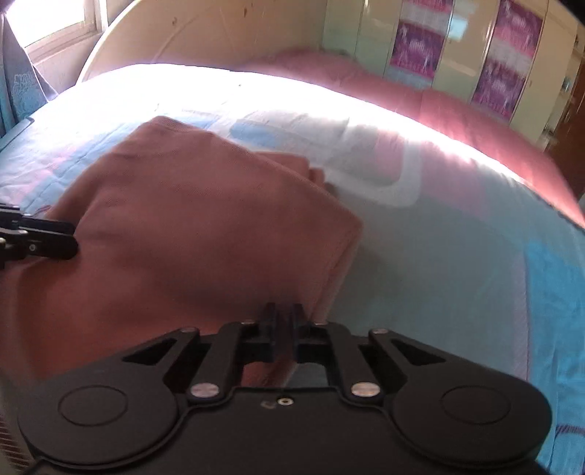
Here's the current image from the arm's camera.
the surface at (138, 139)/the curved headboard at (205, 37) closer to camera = surface at (138, 139)
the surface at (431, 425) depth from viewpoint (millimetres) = 42
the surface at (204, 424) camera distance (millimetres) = 47
